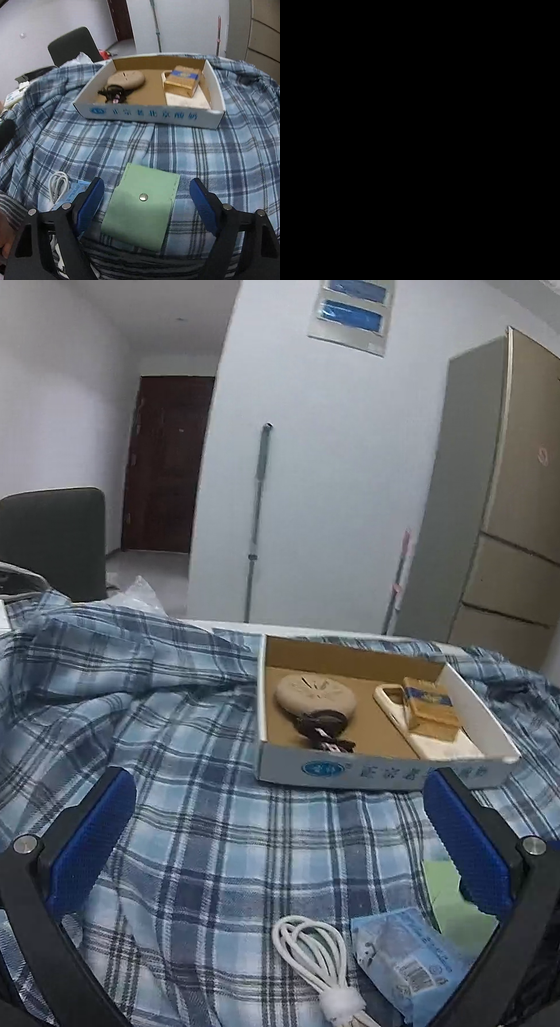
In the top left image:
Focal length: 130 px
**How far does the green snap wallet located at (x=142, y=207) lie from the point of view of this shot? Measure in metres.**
0.135 m

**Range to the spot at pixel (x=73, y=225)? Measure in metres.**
0.058 m

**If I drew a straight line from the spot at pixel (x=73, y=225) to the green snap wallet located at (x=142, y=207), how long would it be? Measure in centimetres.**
9.1 cm

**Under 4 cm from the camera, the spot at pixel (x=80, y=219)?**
No

